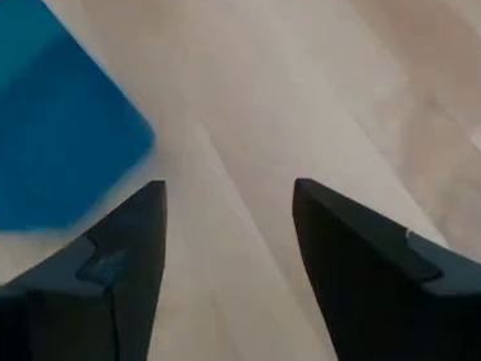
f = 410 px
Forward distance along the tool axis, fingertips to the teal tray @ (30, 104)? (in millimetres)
261 millimetres

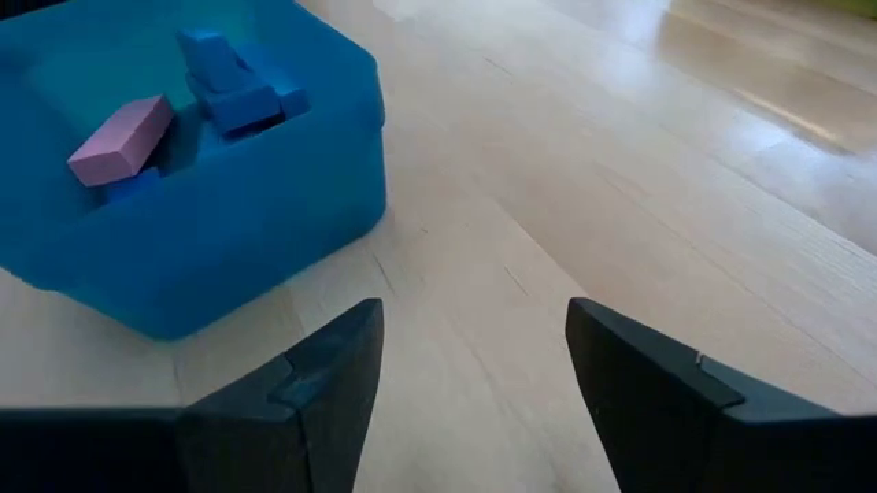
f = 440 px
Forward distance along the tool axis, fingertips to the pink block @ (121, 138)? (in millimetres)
111 millimetres

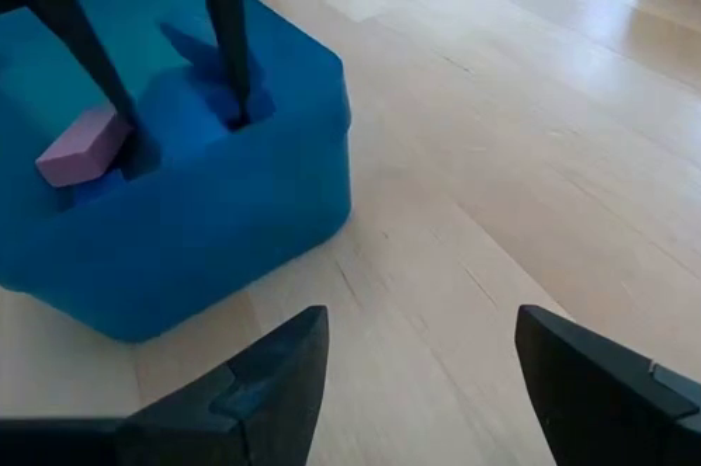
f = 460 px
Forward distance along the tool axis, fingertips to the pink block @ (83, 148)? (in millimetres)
110 millimetres

